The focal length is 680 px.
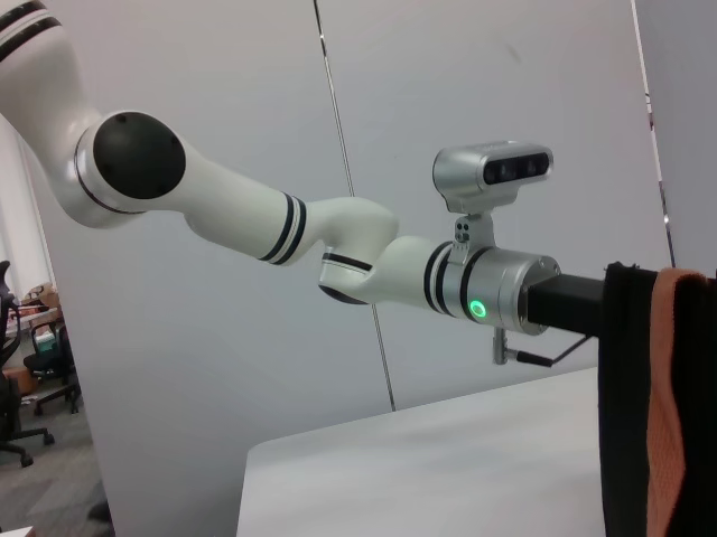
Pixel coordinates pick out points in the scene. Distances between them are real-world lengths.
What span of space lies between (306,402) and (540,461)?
0.34m

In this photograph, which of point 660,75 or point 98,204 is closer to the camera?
point 98,204

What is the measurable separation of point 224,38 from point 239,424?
495mm

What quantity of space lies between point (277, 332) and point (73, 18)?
456 millimetres

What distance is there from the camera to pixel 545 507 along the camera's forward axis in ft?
1.93

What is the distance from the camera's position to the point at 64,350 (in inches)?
182.63

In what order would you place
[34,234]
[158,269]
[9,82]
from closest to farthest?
[9,82] → [158,269] → [34,234]

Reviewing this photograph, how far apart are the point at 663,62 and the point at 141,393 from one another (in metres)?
0.80

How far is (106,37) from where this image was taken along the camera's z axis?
2.714 ft

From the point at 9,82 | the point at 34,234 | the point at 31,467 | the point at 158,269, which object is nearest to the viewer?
the point at 9,82

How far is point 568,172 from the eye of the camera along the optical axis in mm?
911

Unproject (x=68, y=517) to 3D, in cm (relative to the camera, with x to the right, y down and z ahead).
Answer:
(-118.4, 98.9, 273.2)

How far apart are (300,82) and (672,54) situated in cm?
46.8

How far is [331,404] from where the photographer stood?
0.91 metres

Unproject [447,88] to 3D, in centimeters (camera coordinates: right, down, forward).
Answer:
(10.6, -23.5, 88.2)

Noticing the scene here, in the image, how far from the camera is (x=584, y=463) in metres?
0.66

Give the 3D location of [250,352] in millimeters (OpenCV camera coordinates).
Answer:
(-152, 110, 893)

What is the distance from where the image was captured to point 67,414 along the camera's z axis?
4.45 meters

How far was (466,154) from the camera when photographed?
0.49 meters

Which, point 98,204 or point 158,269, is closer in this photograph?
point 98,204

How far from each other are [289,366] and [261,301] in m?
0.10

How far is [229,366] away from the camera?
35.13 inches

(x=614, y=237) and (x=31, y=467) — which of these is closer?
(x=614, y=237)
